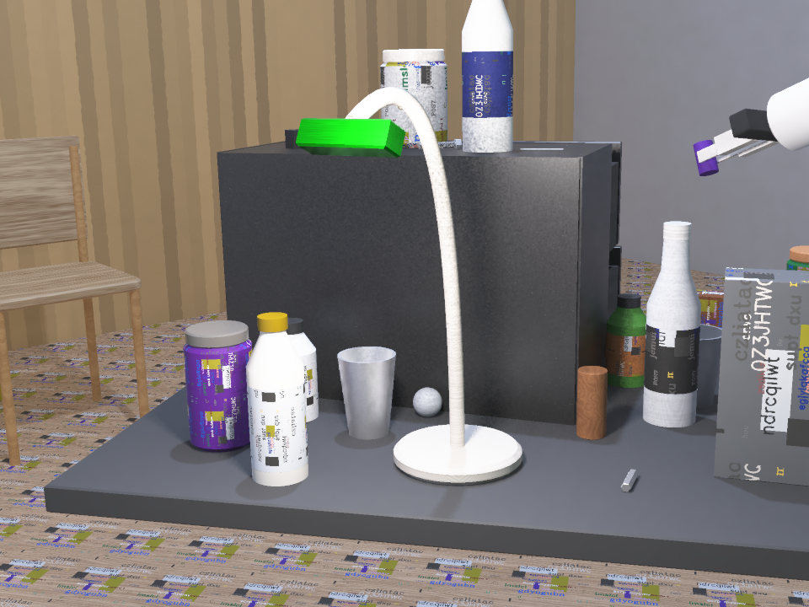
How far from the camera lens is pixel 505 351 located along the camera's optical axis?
1.17 m

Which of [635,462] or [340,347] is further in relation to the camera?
[340,347]

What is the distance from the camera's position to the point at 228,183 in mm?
1254

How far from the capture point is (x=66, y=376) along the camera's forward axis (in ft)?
11.59

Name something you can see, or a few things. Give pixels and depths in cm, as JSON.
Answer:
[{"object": "bottle", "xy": [276, 405], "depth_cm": 99.1}, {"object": "jar", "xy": [217, 384], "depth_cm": 107.9}]

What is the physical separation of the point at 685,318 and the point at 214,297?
3.45 m

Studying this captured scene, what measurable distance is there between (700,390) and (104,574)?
144.2cm

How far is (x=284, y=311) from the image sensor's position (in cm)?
126.7

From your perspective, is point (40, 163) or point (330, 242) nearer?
point (330, 242)

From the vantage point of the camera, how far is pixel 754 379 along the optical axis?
0.98m

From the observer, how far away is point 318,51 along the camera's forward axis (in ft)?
14.74

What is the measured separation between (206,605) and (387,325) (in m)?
1.04

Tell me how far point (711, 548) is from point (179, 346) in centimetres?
320.8

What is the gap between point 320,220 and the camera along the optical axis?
122.0 cm

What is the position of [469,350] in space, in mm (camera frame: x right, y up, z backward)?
(77, -55, -1188)

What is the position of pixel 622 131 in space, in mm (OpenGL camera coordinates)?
(1152, 912, -5316)

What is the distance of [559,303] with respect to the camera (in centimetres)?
113.6

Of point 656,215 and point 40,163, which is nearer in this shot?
point 40,163
